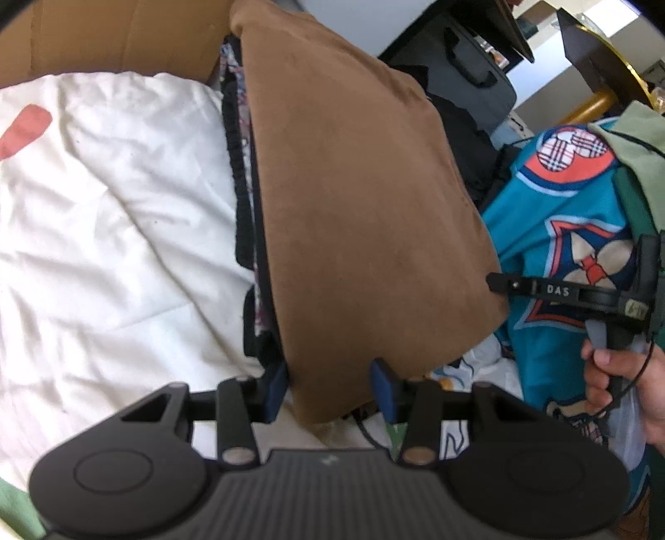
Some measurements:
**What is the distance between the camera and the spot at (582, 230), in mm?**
248 mm

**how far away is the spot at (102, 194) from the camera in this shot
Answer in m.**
0.149 m

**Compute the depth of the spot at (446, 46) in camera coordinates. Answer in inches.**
17.0 in

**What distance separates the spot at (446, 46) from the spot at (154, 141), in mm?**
580 mm

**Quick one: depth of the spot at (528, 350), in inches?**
12.7 in

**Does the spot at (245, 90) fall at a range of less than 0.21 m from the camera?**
yes

